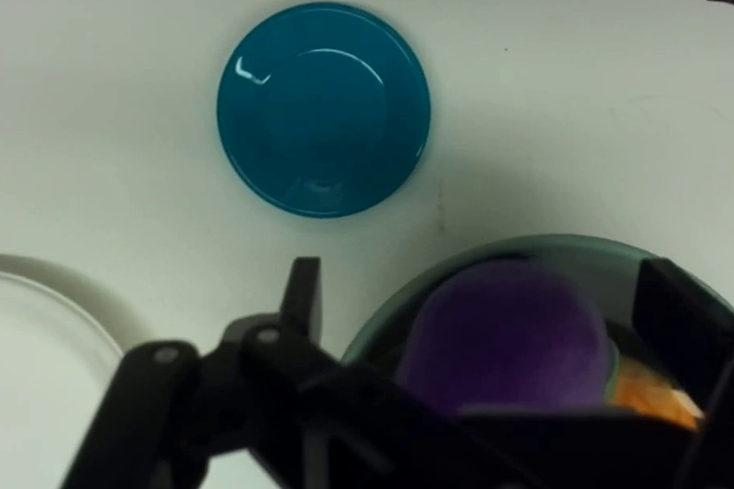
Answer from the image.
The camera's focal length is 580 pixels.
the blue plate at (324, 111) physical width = 4.0 inches
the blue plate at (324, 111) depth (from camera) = 10.9 inches
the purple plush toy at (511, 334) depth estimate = 6.6 inches
